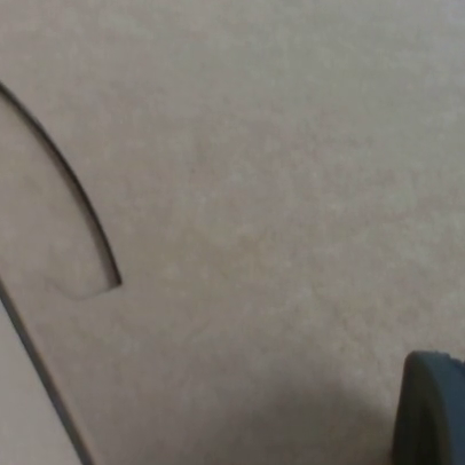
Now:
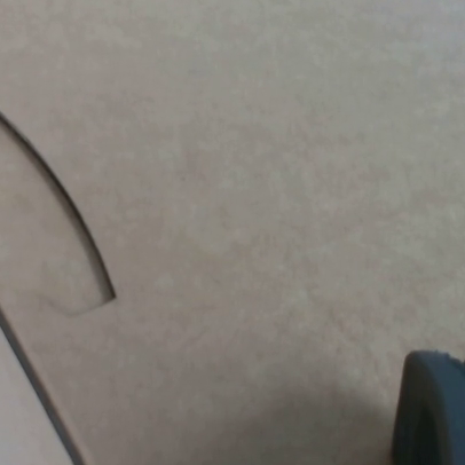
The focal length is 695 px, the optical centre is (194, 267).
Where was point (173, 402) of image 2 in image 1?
[174, 393]
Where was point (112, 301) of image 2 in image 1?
[118, 288]
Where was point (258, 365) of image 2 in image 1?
[260, 361]
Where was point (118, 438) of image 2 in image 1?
[117, 425]
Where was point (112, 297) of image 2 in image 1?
[118, 283]
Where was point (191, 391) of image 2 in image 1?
[193, 382]
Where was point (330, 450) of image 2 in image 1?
[329, 449]
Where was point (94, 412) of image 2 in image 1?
[94, 399]
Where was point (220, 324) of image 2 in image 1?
[224, 318]
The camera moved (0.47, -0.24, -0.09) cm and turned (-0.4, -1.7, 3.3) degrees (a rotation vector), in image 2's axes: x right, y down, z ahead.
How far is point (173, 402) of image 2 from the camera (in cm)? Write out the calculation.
Match in image 1: (174, 393)
Lens distortion: small
With the camera's turn undone = (174, 393) rotated by (0.4, 1.7, -3.3) degrees = (202, 388)
Disparity in x = 202 - 173 = 29 px
Pixels from centre = 202 - 194 = 8 px
Depth = (focal length * move right - pixels from centre * move ahead) / disparity = (695 * 0.47 - 8 * (-0.09)) / 29 = (326.65 - (-0.72)) / 29 = 327.37 / 29 = 11.3 cm
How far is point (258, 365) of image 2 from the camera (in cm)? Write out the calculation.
Match in image 1: (260, 361)
Lens distortion: small
With the camera's turn undone = (260, 361) rotated by (0.4, 1.7, -3.3) degrees = (286, 352)
Disparity in x = 286 - 258 = 28 px
Pixels from centre = 286 - 194 = 92 px
Depth = (focal length * move right - pixels from centre * move ahead) / disparity = (695 * 0.47 - 92 * (-0.09)) / 28 = (326.65 - (-8.28)) / 28 = 334.93 / 28 = 12.0 cm
